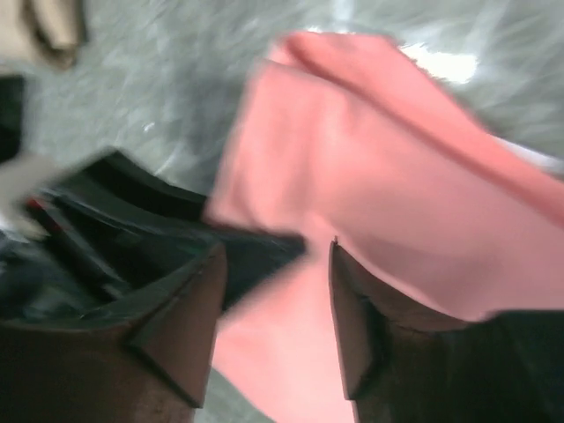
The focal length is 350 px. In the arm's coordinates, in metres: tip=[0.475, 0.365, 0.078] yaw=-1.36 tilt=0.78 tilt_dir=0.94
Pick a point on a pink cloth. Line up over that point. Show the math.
Pink cloth: at (349, 147)
Where the gripper would land: (322, 224)
Offset right in the image: about 0.012 m
Offset up in the image: about 0.041 m
Image right, in the arm's axes = (cos(yaw), sin(yaw)) = (cos(-1.36), sin(-1.36)) = (0.209, -0.978)
Image up, in the arm's axes = (-sin(yaw), cos(yaw)) = (0.978, 0.209)
Move = offset right * image right + offset up * image up = 0.012 * (0.209, -0.978) + 0.041 * (0.978, 0.209) = (0.043, -0.003) m
Target = tip + move = (0.475, 0.365) + (0.043, -0.003) = (0.518, 0.362) m
Length of the move = sqrt(0.043^2 + (-0.003)^2) = 0.043 m
Lined up before moving (within 0.02 m)? 0.043 >= 0.02, so no
